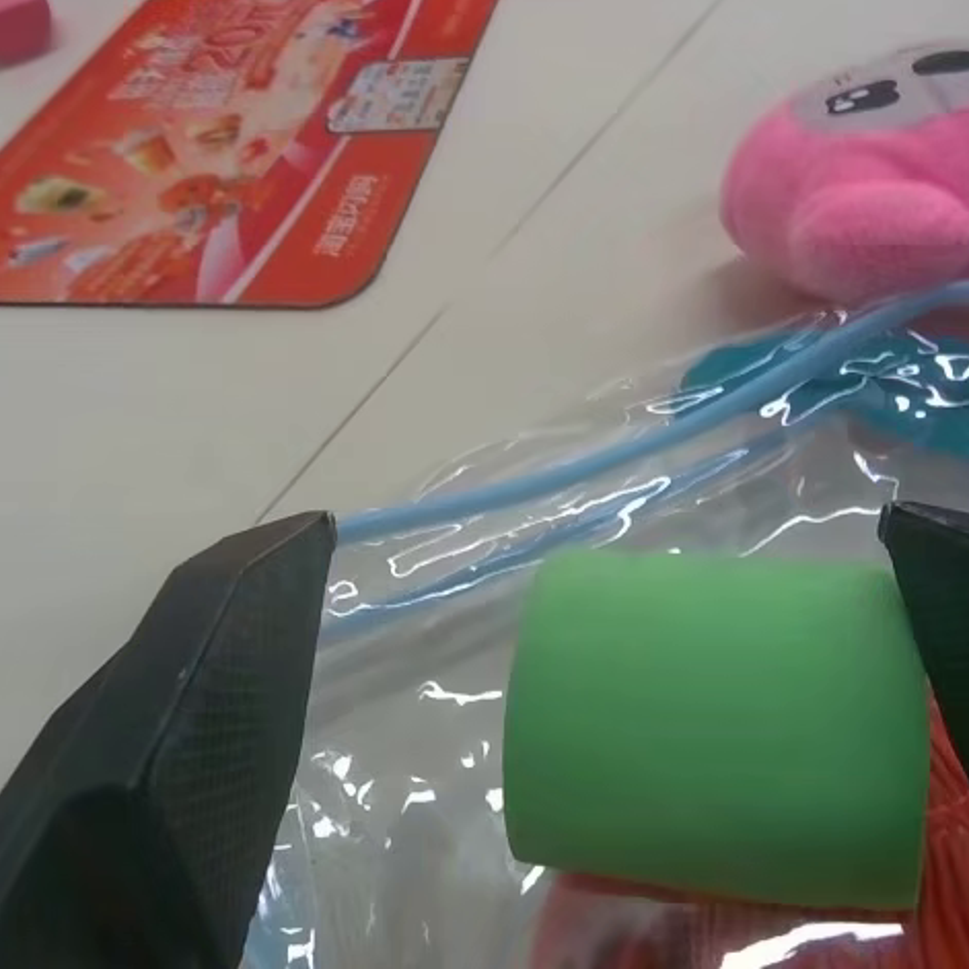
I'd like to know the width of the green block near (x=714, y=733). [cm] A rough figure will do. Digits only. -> 5
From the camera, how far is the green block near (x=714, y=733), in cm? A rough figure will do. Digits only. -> 9
